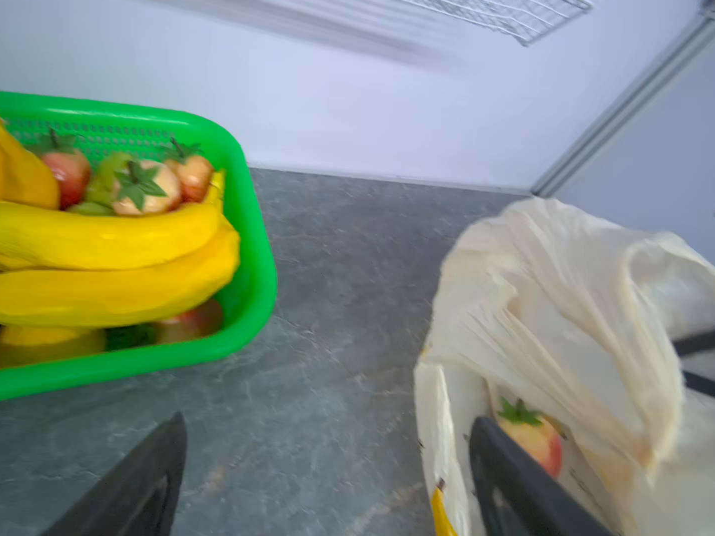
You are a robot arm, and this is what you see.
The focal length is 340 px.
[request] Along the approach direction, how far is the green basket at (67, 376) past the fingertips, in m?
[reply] Around 0.083 m forward.
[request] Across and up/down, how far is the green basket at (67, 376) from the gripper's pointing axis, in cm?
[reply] It's 14.3 cm to the left and 6.1 cm down.
